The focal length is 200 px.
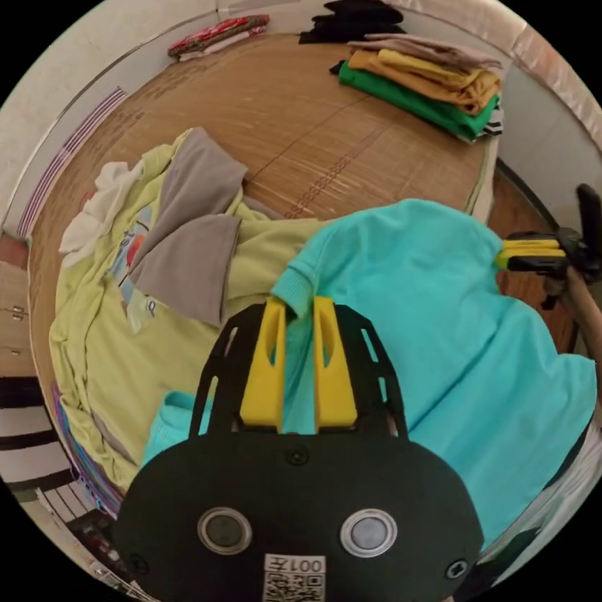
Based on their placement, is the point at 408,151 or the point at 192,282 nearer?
the point at 192,282

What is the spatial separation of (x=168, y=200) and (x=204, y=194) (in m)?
0.059

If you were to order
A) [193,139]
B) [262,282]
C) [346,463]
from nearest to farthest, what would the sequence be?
[346,463]
[262,282]
[193,139]

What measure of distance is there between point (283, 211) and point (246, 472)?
254 millimetres

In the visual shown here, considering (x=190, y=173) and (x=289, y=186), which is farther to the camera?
(x=289, y=186)

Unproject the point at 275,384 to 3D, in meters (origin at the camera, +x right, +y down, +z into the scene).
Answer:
(-0.010, 0.032, 0.073)

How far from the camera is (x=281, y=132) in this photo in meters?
0.277

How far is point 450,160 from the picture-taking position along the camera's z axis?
0.234m

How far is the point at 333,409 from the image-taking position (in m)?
0.064

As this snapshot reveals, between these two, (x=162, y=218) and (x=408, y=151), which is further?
(x=408, y=151)

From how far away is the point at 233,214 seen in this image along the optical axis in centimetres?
22.2

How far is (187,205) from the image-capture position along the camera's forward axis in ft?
0.643

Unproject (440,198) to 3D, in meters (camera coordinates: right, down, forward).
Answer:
(0.195, -0.144, 0.217)

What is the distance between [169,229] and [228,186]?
88 millimetres

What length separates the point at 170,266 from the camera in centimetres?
18.8

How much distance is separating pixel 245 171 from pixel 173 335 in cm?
23.3

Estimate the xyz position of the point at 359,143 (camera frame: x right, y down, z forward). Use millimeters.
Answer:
(94, -254, 254)

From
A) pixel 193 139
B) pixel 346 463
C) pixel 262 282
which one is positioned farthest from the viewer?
pixel 193 139

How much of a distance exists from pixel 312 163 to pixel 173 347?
313 mm

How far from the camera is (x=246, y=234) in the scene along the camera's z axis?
19.0cm

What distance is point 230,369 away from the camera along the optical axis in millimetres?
77

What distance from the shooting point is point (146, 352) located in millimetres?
218

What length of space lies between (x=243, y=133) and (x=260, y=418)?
0.436m
